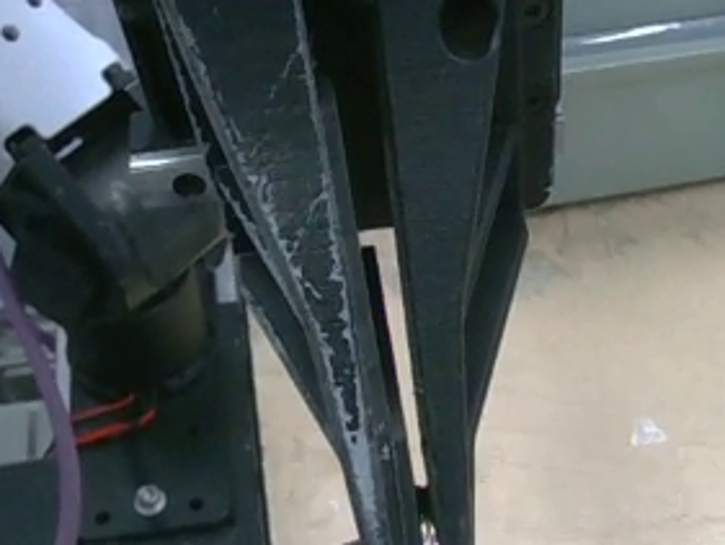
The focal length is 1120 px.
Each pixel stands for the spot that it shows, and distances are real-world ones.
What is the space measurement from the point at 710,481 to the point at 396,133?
39.0cm

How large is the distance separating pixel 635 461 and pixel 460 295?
374 millimetres

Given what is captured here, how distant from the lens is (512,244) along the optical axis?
0.207 meters

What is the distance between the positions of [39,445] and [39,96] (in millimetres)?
169

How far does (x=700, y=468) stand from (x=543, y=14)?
0.363 m

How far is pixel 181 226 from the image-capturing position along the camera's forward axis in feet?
1.487

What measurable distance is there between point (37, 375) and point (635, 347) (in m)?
0.281

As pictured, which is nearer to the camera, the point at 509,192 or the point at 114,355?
the point at 509,192

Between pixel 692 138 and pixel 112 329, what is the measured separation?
0.310 meters

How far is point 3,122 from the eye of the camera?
1.413 feet

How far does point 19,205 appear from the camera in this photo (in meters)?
0.441

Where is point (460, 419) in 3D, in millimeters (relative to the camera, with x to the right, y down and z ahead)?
(14, 21, 160)

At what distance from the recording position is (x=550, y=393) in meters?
0.534

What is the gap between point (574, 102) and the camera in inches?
21.55

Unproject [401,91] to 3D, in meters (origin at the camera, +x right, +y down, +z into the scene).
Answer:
(0.006, -0.024, 0.155)

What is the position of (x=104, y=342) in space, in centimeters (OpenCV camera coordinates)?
(-10.9, 3.1, 49.7)

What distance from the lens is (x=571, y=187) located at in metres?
0.601

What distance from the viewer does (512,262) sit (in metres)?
0.206

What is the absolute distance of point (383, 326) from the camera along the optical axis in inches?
6.51
